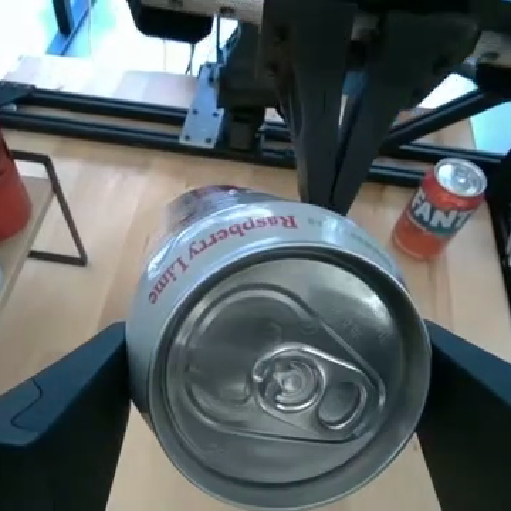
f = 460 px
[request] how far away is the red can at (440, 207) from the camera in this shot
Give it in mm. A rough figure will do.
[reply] 493 millimeters
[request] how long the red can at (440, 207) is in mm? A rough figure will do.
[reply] 125 millimeters
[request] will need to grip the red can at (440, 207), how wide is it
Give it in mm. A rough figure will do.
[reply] 61 millimeters
